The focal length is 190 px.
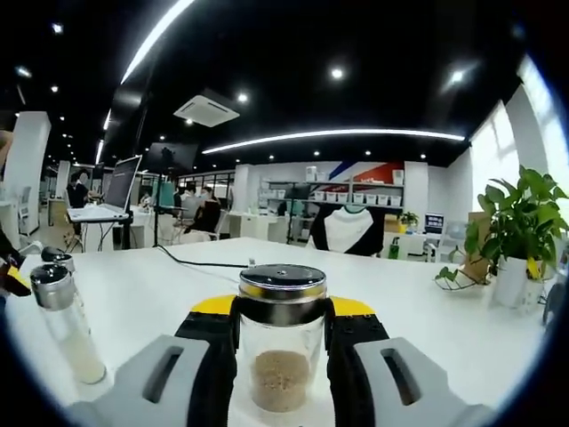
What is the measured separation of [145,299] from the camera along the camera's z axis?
26.6 cm

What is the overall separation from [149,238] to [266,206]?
4.452m

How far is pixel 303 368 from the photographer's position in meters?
0.087

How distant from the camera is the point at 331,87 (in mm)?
2453

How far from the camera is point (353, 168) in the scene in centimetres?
503.1

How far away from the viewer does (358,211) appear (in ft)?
3.344

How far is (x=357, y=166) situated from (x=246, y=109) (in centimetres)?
339.0

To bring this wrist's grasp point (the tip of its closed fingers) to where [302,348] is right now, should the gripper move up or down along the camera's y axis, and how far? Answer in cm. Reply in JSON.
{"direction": "down", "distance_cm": 2.4}

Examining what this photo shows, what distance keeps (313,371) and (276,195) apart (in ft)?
18.812

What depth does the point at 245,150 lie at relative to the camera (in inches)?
224.25

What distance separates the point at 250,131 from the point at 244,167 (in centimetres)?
163.1

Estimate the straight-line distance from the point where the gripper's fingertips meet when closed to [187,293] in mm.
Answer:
325

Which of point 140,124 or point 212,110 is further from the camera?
point 212,110

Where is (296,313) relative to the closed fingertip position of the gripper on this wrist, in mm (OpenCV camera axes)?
(-4, -2, -37)

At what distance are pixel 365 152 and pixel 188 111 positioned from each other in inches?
175.68

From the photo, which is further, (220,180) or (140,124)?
(220,180)

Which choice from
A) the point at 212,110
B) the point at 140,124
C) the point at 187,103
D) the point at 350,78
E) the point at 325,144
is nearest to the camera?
the point at 140,124

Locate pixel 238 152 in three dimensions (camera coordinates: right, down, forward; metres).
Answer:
(-1.430, -1.988, 5.794)

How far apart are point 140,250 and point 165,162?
1.503m

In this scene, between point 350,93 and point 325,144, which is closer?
point 350,93

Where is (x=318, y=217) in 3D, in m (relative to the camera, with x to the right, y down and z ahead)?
(0.229, 0.025, 1.178)

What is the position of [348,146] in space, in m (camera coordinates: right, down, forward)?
(1.808, -1.859, 4.747)

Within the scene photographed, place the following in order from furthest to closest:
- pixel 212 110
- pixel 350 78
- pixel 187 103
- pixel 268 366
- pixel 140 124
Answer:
pixel 212 110 > pixel 187 103 > pixel 350 78 > pixel 140 124 > pixel 268 366

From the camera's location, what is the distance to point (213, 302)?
0.094m

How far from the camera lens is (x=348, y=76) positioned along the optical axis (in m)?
2.106

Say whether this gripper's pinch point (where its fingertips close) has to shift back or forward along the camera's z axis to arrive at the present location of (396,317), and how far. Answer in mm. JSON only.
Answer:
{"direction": "forward", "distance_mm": 156}

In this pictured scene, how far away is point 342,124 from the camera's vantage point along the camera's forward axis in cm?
362.2
